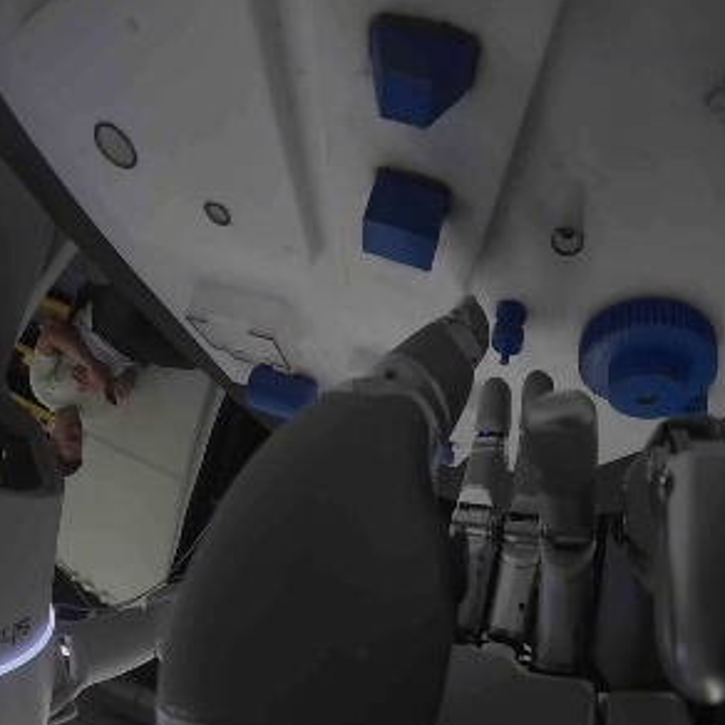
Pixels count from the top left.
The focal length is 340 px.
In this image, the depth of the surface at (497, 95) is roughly 6.9 cm.
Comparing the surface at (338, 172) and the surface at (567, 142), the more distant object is the surface at (338, 172).
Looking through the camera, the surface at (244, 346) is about 23.2 cm away.
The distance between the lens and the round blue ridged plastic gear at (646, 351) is 10.4 cm.
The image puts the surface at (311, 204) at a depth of 13.1 cm.
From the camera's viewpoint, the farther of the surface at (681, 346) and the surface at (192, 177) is the surface at (192, 177).
